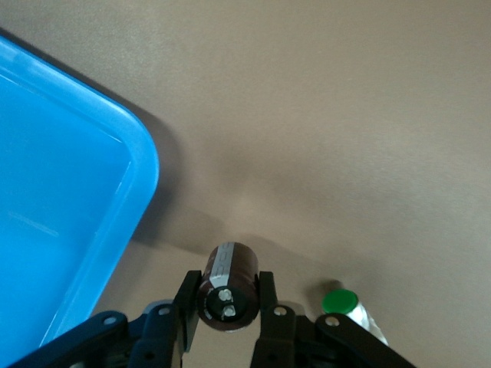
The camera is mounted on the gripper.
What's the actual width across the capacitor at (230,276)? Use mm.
28 millimetres.
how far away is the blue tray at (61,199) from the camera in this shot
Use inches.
7.6 inches.
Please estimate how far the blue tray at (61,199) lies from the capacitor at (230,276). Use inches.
5.2 inches.
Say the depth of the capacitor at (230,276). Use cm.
13.9 centimetres.
